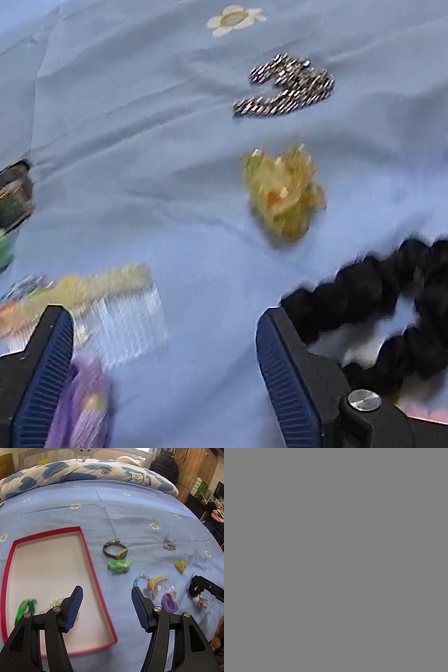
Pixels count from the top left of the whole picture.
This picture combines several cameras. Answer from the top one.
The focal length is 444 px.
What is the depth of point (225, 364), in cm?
17.2
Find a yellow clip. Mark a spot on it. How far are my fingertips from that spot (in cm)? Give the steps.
Where the fingertips would meet: at (164, 324), depth ≈ 12.9 cm
Yellow clip: at (284, 193), depth ≈ 18.9 cm
Forward = object depth - fingertip depth = 18.9 - 12.9 = 6.0 cm
Right of the fingertips ≈ 5.3 cm
Down from the fingertips ≈ -4.0 cm
Total distance = √(forward² + right² + down²) = √(6.0² + 5.3² + (-4.0)²) = 8.9 cm
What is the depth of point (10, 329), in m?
0.209
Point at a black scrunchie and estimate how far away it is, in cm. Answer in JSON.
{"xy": [402, 305], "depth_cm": 15.2}
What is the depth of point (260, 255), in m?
0.200
